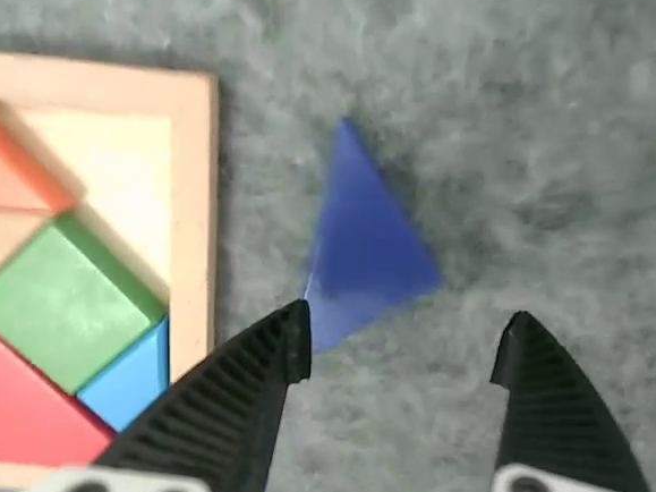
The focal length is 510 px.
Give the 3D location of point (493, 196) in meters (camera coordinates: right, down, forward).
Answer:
(0.045, -0.013, 0.138)

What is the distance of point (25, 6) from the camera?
4.95 inches

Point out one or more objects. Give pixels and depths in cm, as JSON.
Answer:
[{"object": "blue triangle", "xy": [363, 244], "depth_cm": 13.8}]

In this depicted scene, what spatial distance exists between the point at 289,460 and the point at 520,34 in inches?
5.55

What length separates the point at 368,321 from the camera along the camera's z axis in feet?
0.48

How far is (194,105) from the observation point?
0.12 meters

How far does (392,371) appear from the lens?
6.12 inches

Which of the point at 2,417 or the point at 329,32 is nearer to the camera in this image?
the point at 329,32

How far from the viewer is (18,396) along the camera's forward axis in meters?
0.15

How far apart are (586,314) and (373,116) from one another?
0.08m

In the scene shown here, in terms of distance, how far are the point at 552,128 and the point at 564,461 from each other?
0.09 m

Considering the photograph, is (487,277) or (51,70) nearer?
(51,70)

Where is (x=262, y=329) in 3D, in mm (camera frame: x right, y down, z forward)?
(-15, 18, 115)

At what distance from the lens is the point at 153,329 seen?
0.14 meters

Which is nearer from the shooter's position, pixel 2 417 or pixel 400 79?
pixel 400 79

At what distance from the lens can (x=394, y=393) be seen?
15.8 cm

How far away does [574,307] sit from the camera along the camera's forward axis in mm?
147

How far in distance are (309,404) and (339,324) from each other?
0.03m
